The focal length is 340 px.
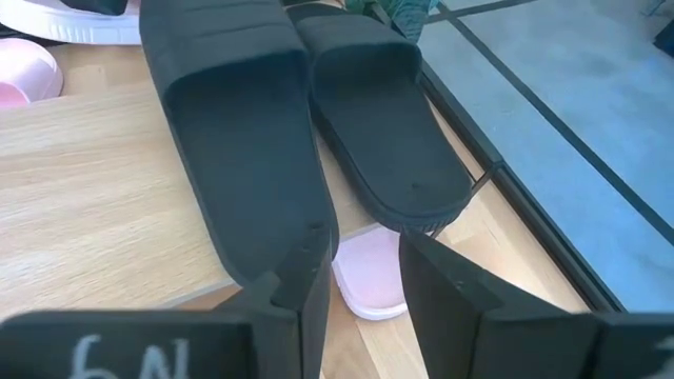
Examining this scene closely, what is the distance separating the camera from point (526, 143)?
65.99 inches

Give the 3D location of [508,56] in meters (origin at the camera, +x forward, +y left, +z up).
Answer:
(2.028, -1.038, 0.799)

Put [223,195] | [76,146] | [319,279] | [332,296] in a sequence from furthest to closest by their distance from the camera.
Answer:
[332,296]
[76,146]
[223,195]
[319,279]

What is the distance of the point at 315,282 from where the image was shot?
70 mm

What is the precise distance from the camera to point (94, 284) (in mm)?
201

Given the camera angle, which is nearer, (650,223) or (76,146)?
(76,146)

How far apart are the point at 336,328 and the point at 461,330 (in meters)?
0.295

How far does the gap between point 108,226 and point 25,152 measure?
0.101 m

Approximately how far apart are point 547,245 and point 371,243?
0.214 meters

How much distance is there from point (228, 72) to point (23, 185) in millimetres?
171

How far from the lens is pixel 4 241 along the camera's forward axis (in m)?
0.213

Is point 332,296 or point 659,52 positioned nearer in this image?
point 332,296

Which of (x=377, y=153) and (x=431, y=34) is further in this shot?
(x=431, y=34)

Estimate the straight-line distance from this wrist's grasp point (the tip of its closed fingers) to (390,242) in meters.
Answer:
0.258

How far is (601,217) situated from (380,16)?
5.465 feet

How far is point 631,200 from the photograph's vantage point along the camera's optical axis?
1.550 m

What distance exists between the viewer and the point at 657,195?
5.188 ft

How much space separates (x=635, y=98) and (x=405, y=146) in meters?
2.426

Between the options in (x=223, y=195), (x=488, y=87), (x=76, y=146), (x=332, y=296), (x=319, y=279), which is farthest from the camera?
(x=488, y=87)

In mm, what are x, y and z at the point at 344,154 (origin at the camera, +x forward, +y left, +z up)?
(233, -6, 24)

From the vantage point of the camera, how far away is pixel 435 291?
77 mm

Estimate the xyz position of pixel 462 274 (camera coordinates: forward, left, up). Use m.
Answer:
(0.073, -0.027, -0.019)

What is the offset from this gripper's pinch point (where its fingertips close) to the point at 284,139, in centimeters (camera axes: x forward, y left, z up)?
(11.3, 4.4, 5.1)

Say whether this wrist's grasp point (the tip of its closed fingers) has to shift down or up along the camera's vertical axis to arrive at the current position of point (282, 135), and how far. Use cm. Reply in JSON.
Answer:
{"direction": "up", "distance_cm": 5.3}

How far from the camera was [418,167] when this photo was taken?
22.7 centimetres

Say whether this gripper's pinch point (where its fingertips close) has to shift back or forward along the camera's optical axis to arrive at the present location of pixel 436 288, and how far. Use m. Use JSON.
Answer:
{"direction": "back", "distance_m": 0.033}

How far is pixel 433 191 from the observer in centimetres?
21.8
